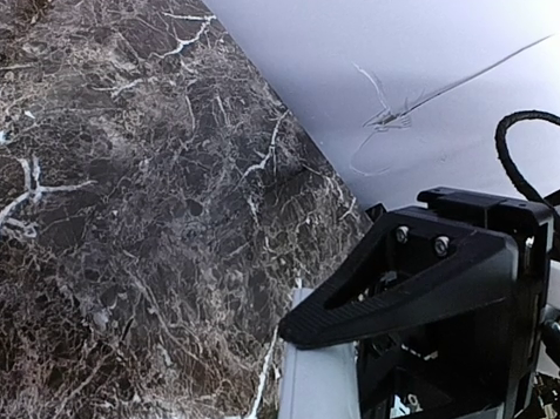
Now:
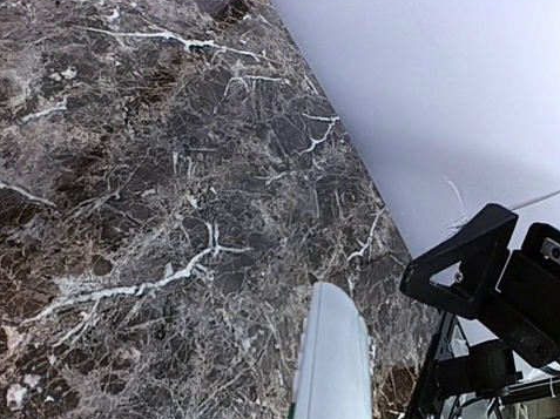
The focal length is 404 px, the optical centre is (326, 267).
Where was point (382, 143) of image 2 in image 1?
[274, 40]
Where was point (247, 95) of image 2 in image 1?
out of view
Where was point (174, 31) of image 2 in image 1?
out of view
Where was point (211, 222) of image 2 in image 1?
[28, 156]
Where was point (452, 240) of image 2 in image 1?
moved
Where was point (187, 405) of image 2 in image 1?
out of view
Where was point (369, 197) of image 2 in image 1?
[265, 100]
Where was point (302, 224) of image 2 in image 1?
[170, 139]
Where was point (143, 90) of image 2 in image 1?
out of view
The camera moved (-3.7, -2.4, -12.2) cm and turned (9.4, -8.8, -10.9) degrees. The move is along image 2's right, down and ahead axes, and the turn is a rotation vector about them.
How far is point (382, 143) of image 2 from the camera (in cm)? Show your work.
Match in image 1: (274, 40)
Lens distortion: too large to triangulate
Depth by eye ≈ 71.8 cm
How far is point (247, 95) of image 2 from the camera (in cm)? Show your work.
Match in image 1: out of view, so can't triangulate
Depth by eye ≈ 46.3 cm
